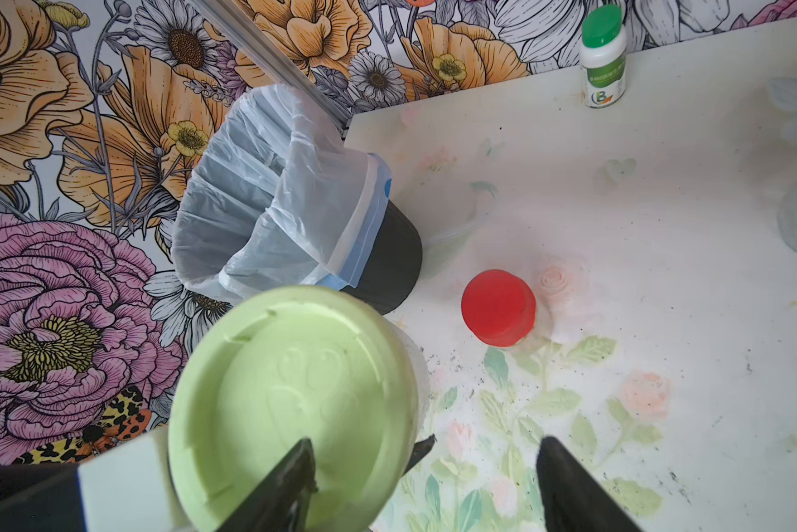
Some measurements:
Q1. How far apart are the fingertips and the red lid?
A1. 21.1cm

